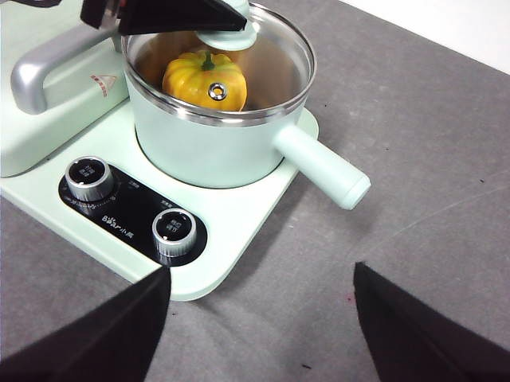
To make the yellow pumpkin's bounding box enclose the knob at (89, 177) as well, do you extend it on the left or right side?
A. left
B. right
A.
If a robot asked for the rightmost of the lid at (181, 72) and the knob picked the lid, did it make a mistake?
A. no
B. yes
A.
